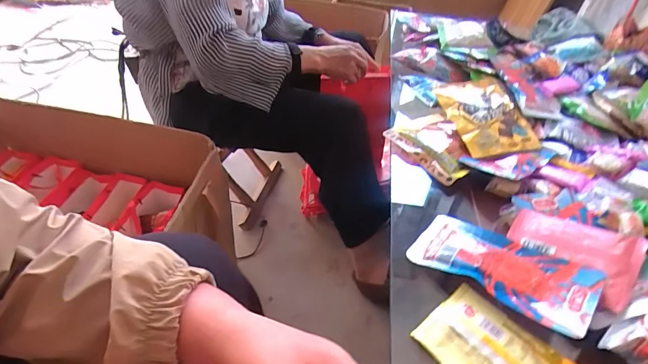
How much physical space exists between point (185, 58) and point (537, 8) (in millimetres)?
1497

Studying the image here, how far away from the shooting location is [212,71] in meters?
0.753

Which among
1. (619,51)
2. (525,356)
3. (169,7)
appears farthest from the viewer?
(619,51)

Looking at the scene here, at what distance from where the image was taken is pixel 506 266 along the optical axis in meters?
0.436

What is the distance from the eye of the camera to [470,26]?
0.879 metres

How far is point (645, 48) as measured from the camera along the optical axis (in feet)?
3.122

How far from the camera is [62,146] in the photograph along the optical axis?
0.833m

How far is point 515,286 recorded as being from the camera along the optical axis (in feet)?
1.367

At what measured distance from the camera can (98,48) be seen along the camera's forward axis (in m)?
1.858

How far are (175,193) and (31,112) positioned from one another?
0.342 metres

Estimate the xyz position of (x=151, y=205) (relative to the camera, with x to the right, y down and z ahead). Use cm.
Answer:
(-39.6, 5.3, 83.8)

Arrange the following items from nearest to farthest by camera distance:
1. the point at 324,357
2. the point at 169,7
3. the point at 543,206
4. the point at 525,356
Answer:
the point at 324,357
the point at 525,356
the point at 543,206
the point at 169,7

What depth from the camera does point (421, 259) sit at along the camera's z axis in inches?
18.51

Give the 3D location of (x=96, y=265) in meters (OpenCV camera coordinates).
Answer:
(-0.187, 0.068, 0.300)

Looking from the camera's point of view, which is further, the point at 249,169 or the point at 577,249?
the point at 249,169

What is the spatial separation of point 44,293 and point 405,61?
811 millimetres

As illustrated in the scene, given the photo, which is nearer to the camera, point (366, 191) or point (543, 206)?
point (543, 206)

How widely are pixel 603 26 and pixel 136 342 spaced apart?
5.126 ft

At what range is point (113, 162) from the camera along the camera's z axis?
842mm

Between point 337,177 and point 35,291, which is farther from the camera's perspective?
point 337,177

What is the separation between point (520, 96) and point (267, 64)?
49.7 centimetres

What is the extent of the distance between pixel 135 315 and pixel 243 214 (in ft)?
2.786

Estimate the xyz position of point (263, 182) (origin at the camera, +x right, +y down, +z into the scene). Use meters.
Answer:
(-0.202, 0.001, 1.220)
